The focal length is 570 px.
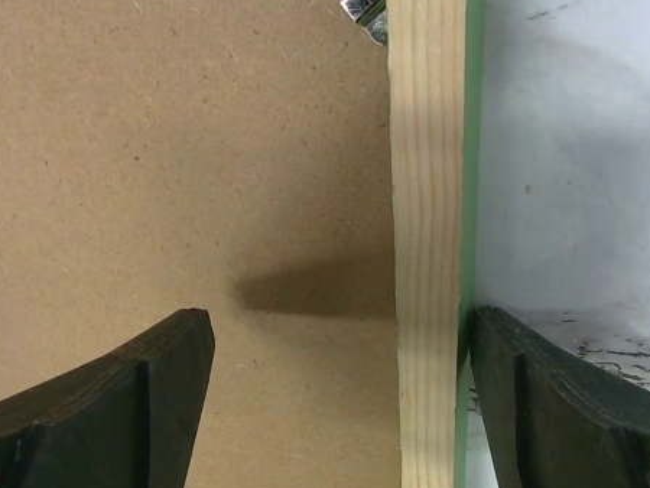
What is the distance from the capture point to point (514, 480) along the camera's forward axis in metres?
0.11

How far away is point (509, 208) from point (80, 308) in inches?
5.67

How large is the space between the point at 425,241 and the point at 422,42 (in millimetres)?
43

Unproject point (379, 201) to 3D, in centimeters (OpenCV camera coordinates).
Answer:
(1.4, -1.1, 14.2)

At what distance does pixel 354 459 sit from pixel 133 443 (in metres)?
0.10

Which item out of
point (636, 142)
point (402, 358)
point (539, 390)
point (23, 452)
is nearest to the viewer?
point (23, 452)

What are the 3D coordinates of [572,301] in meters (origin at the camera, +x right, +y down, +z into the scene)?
(0.062, 0.014, 0.137)

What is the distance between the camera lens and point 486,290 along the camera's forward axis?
0.477 feet

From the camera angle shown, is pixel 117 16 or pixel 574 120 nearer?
pixel 574 120

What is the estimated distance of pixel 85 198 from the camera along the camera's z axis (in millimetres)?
175

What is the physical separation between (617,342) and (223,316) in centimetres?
11.1

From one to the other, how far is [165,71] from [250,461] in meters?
0.13

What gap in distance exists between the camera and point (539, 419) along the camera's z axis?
0.308ft

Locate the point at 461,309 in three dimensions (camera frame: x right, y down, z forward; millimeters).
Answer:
(33, 16, 134)

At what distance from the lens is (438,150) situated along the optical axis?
11.9cm

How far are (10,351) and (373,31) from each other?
183 mm

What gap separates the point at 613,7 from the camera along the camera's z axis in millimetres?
107

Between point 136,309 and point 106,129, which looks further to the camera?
point 136,309

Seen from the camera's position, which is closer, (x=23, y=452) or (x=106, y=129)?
(x=23, y=452)

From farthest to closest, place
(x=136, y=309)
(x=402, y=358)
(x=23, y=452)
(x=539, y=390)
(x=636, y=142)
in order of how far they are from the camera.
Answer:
1. (x=136, y=309)
2. (x=402, y=358)
3. (x=636, y=142)
4. (x=539, y=390)
5. (x=23, y=452)

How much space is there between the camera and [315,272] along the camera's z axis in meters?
0.16

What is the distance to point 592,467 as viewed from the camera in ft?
0.23

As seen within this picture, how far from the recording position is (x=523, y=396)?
0.337ft
